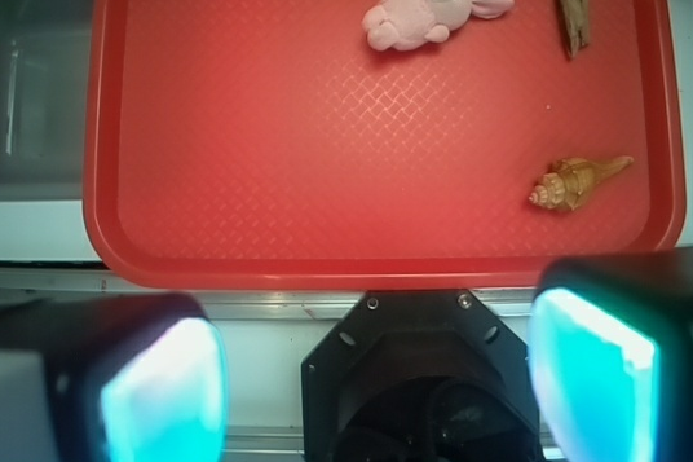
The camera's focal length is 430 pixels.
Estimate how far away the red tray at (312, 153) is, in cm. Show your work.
True span: about 40.1 cm
Edge pixels: (89, 77), (674, 77)
Span in the image = 674 - 89 = 585 px
Distance = focal length * true span / span in the image = 430 * 40.1 / 585 = 29.5 cm
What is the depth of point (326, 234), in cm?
28.7
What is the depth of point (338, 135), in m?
0.29
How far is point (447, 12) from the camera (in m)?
0.28
